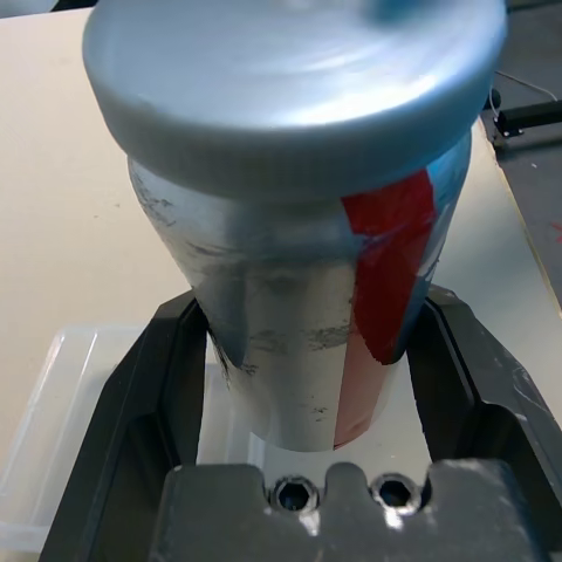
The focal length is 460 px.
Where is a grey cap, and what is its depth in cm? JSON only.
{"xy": [237, 98], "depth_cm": 5.7}
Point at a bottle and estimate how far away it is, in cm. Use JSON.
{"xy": [290, 131], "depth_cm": 5.5}
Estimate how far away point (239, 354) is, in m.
0.107
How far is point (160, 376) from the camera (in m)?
0.093
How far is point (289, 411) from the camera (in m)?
0.120
